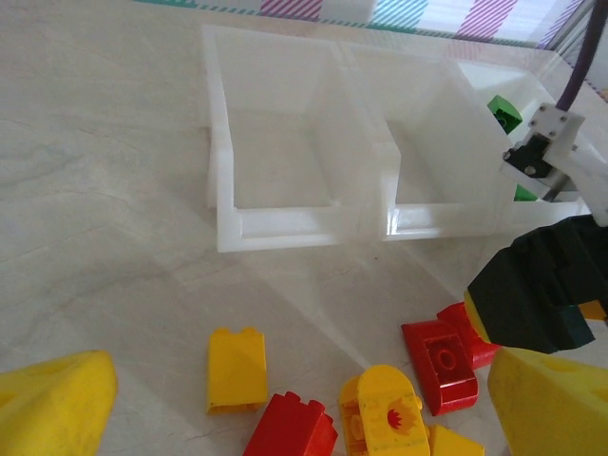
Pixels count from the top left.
1. In 'from the camera, the yellow lego located at x=237, y=385 is on the ___ of the red lego located at x=444, y=372', which option is incorrect, right or left?
Right.
2. Making a two-panel strip of the yellow lego located at x=237, y=385 and the red lego located at x=444, y=372 arranged as they are in the photo, which panel goes on the left, the red lego located at x=444, y=372 or the yellow lego located at x=237, y=385?
The yellow lego.
